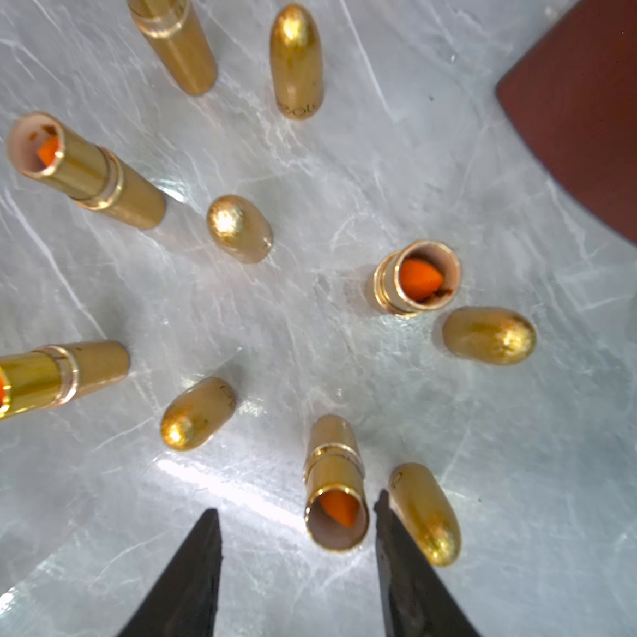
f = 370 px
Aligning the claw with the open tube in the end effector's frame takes 0.9 centimetres right and 1.1 centimetres up.
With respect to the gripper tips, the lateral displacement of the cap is 4.0 centimetres right.
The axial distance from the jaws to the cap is 1.8 centimetres.
